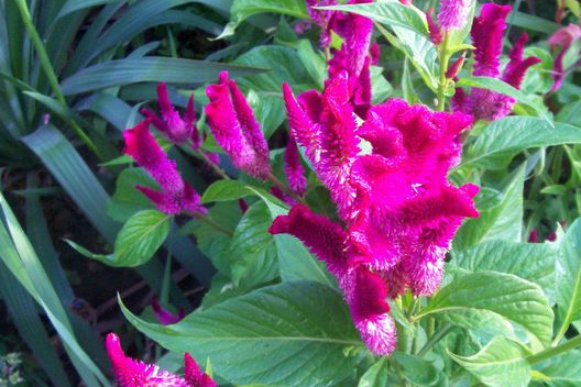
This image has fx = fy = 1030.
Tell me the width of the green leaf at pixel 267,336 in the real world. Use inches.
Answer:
1.9 in.
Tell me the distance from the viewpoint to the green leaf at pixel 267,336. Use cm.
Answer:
51.5 cm.
